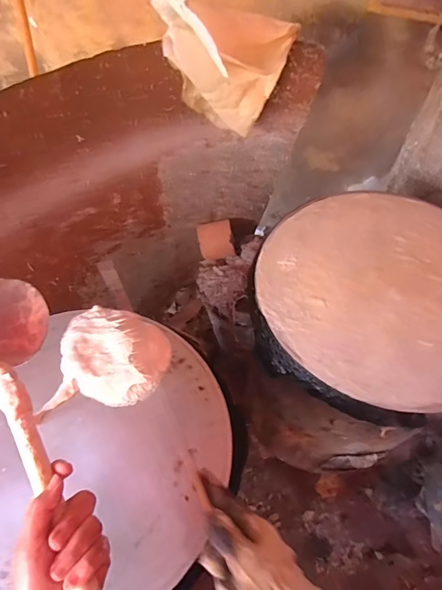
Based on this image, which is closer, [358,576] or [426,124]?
[426,124]

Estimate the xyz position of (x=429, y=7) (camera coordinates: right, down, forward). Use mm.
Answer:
(270, -371, 549)

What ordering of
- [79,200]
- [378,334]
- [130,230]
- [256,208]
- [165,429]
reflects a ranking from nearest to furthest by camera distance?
[165,429]
[378,334]
[79,200]
[130,230]
[256,208]

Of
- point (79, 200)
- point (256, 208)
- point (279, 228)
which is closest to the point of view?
point (279, 228)

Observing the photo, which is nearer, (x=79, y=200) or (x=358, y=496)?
(x=79, y=200)

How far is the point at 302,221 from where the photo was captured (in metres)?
0.662

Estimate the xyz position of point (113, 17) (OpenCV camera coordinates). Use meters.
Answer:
(-0.264, -0.673, 1.022)

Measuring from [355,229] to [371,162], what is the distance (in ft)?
2.632

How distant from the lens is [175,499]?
0.434 metres

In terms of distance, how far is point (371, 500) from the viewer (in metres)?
1.143

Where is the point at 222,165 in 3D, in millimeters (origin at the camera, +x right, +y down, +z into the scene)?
(3, -275, 877)

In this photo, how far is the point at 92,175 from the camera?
2.440 ft

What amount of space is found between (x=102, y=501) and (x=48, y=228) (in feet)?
1.756

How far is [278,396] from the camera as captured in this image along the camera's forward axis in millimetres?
685

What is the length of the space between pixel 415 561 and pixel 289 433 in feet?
2.302

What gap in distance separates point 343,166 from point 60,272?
960 mm

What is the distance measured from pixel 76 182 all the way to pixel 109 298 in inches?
15.35

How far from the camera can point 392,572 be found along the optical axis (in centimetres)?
105.9

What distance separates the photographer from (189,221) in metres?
1.051

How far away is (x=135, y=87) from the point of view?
0.635 meters

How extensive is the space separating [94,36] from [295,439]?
1.074 meters

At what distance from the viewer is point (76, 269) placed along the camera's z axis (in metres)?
0.914

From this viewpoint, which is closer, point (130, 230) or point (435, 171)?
point (435, 171)
